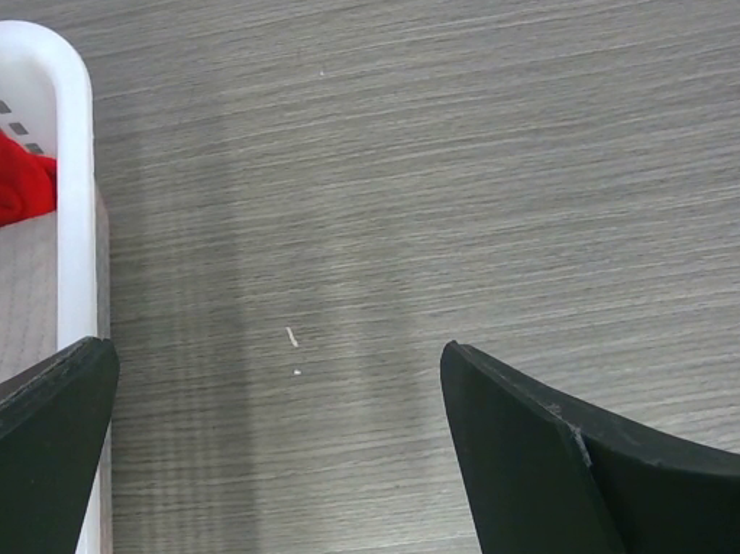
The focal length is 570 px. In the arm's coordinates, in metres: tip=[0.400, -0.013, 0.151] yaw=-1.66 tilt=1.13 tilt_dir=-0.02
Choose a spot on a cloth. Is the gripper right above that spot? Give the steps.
Cloth: at (10, 187)
Spot straight below the gripper: (319, 390)
Offset right in the image ≈ -0.138 m
Offset up in the image ≈ 0.090 m
Image right, in the arm's axes = (cos(yaw), sin(yaw)) = (cos(-1.66), sin(-1.66)) = (-0.089, -0.996)
Image up, in the arm's axes = (-sin(yaw), cos(yaw)) = (0.996, -0.089)
Move = offset right × image right + offset up × image up = -0.138 × (-0.089, -0.996) + 0.090 × (0.996, -0.089) = (0.102, 0.129) m
New position = tip + move = (0.400, -0.013) + (0.102, 0.129) = (0.502, 0.116) m
Length of the move = √(0.102² + 0.129²) = 0.164 m
Lined up (within 0.02 m)? 0.164 ≥ 0.02, so no
